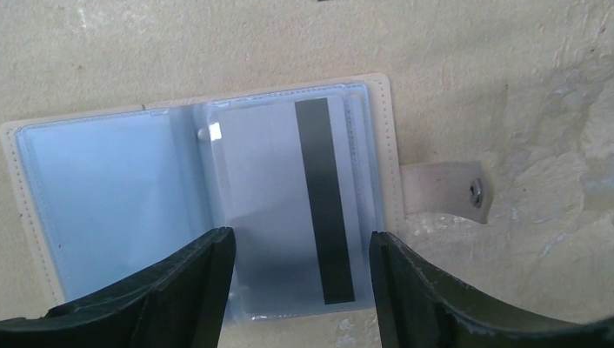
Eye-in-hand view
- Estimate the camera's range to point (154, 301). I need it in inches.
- Its depth is about 3.1 in.
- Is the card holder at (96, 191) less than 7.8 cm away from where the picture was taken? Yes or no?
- no
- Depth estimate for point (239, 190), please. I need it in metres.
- I'd say 0.153 m.
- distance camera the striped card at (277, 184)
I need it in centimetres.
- Estimated at 15.2 cm.
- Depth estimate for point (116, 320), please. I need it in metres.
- Estimated at 0.065 m.
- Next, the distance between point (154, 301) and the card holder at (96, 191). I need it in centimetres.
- ~9.1 cm
